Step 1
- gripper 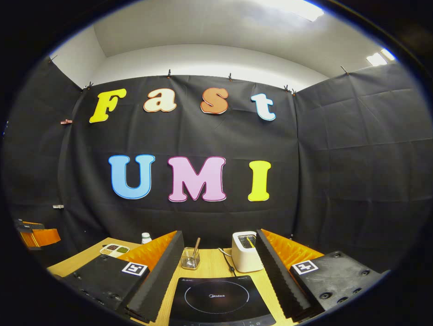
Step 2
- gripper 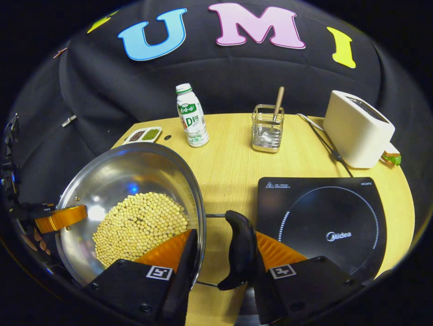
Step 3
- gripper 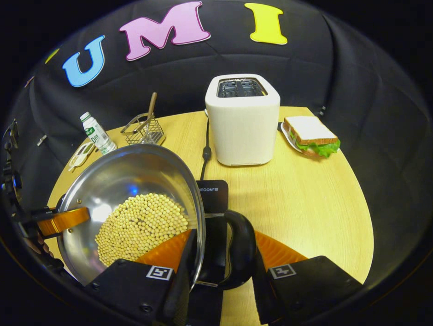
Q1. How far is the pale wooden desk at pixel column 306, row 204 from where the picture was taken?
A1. 219 millimetres or so.

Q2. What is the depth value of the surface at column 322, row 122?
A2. Its depth is about 653 millimetres.

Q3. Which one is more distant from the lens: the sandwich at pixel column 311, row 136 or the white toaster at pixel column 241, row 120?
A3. The sandwich sits farther back.

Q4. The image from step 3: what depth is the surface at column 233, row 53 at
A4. Maybe 439 millimetres.

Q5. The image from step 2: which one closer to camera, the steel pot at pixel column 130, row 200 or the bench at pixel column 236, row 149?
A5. The steel pot.

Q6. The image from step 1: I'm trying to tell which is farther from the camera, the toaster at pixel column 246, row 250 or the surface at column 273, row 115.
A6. Looks like the surface at column 273, row 115.

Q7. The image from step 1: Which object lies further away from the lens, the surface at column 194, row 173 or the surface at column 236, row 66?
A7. The surface at column 236, row 66, I'd say.

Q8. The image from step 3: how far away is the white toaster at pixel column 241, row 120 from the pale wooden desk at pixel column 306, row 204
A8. Estimated: 195 millimetres.

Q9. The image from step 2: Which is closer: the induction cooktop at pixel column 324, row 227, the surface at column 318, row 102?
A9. The induction cooktop at pixel column 324, row 227 is the nearer one.

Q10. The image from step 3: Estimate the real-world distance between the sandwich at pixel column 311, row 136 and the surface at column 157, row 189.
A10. Close to 316 millimetres.

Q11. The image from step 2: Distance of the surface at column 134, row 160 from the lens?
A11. I'd estimate 204 millimetres.

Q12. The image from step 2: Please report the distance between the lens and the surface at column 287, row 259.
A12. 72 millimetres or so.

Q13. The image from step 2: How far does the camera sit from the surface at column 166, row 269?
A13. It's about 60 millimetres away.

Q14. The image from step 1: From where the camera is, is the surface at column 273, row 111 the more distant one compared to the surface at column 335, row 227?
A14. yes

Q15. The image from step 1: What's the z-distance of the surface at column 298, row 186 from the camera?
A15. Maybe 1035 millimetres.

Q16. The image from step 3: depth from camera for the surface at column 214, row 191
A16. I'd estimate 224 millimetres.

